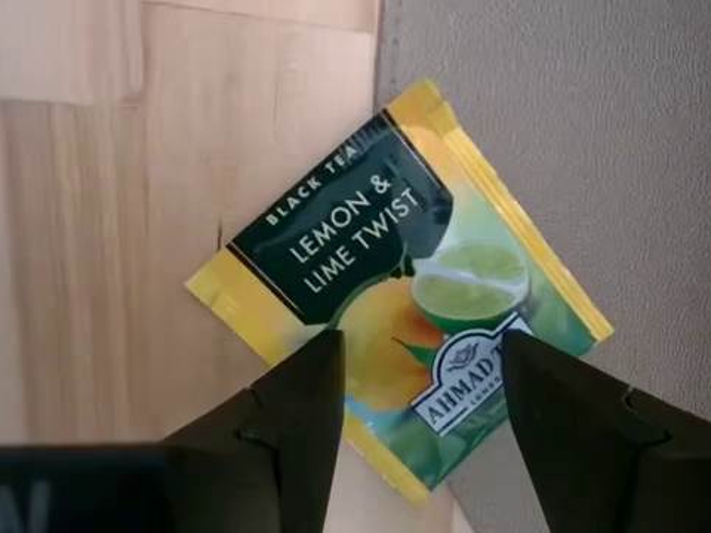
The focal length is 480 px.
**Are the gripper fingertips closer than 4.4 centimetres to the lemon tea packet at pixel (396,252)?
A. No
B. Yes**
B. Yes

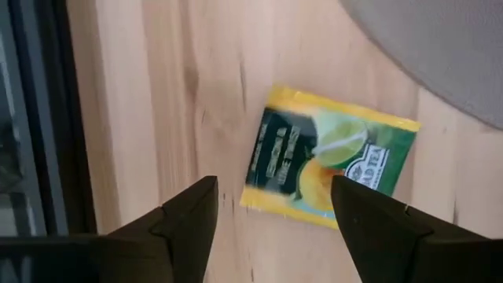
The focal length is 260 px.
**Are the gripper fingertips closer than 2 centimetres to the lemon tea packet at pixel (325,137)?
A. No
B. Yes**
A. No

